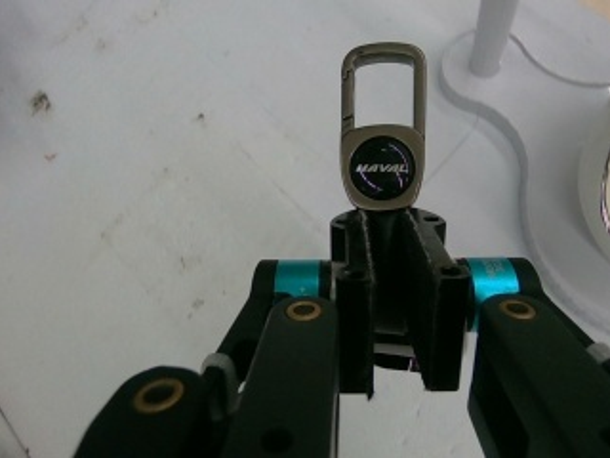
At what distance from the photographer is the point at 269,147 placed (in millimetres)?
312

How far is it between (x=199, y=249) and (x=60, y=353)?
0.431ft

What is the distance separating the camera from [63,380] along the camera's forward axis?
0.316m

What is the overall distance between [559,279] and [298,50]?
9.63 inches

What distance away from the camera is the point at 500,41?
241 millimetres

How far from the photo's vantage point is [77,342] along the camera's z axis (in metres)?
0.320

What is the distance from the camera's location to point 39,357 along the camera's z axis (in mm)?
325

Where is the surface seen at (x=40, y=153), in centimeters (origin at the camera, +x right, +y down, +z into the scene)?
(-22.1, -6.3, 36.7)

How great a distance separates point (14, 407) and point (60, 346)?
54 millimetres

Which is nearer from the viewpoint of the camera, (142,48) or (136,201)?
(136,201)

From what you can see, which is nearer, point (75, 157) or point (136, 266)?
point (136, 266)

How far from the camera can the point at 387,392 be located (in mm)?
256

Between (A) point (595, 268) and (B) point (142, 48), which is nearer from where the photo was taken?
(A) point (595, 268)

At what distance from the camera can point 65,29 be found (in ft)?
1.283

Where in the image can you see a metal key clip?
(382, 123)

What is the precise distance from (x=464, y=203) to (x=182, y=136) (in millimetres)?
219

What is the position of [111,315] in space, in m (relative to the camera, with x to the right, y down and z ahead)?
(-0.142, 0.064, 0.317)

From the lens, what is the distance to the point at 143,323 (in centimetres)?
30.9
